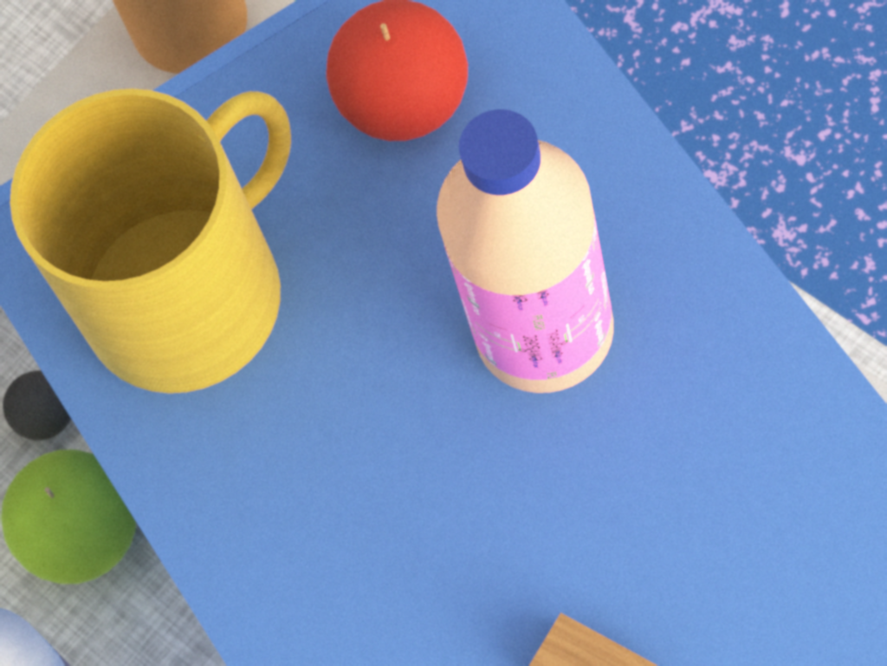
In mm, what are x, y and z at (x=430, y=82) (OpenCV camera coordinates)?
(-6, -110, 1121)

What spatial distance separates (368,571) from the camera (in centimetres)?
108.7

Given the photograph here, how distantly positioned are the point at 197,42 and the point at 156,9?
0.153 feet

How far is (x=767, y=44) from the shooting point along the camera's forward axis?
96.38 inches

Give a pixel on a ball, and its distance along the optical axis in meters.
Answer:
(34, 408), 1.425 meters

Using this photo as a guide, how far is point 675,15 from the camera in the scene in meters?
2.474

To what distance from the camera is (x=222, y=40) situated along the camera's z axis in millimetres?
1523

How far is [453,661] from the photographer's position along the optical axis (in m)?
1.066

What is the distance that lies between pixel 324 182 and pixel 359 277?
0.052 meters

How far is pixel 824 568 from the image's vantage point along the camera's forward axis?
1061 millimetres

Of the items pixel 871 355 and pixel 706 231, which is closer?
pixel 706 231

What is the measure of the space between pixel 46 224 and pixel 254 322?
10.0 centimetres

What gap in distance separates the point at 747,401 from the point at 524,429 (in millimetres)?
96

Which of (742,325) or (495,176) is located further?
(742,325)

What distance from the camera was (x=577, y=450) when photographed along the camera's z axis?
109.6cm

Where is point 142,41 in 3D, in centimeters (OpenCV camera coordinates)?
(-17.9, -17.3, 151.4)

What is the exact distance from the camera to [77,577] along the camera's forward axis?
4.536 ft
